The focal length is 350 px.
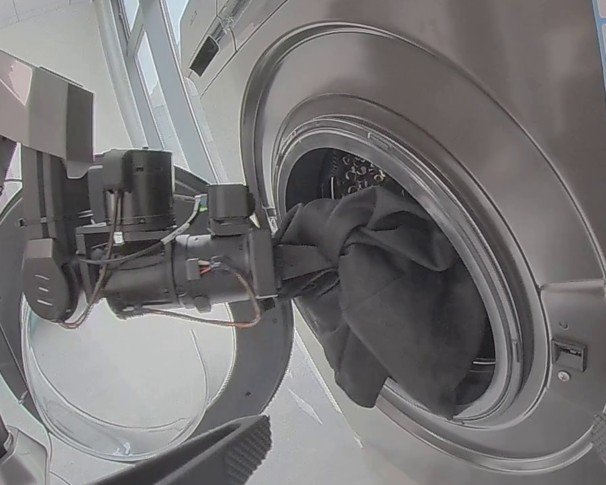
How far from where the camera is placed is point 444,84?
0.152 m

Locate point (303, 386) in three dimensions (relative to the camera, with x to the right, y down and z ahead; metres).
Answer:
(-0.015, 0.389, 0.939)

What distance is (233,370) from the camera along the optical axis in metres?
0.493

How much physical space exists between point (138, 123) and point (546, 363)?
4179 mm

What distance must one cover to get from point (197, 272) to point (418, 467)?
18.11 inches

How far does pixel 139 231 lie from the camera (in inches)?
11.49

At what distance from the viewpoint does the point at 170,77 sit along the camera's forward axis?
2481 millimetres

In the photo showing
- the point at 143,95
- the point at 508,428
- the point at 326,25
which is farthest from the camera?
the point at 143,95

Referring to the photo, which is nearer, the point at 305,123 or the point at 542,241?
the point at 542,241

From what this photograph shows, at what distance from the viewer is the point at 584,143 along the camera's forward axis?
100mm

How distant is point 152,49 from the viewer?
243.0cm

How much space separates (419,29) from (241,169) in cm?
35.1

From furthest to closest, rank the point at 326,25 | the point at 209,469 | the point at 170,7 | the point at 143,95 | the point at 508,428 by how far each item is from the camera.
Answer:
the point at 143,95, the point at 170,7, the point at 508,428, the point at 326,25, the point at 209,469

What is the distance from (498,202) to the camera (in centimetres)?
15.8

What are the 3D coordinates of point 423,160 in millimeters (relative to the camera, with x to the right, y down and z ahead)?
(69, -49, 195)

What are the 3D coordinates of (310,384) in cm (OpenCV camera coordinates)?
(0.5, 38.4, 93.6)

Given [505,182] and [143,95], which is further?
[143,95]

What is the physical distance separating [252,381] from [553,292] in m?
0.449

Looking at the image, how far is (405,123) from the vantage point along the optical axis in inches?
7.63

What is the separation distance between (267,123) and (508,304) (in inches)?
11.09

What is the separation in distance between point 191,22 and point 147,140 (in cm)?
367.4

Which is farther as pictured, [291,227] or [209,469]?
[291,227]

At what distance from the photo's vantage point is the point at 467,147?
0.526 feet
